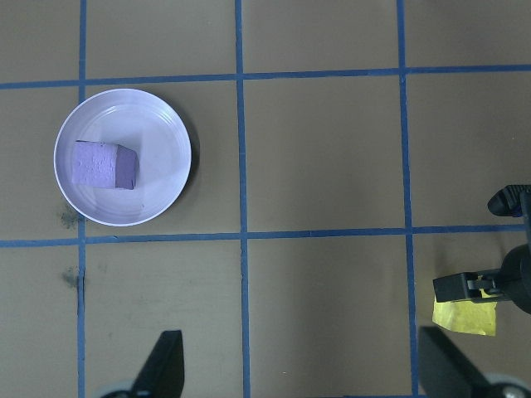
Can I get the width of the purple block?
2 inches.
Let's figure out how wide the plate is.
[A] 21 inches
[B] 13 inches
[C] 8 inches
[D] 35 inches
C
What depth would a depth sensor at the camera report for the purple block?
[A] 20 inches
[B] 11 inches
A
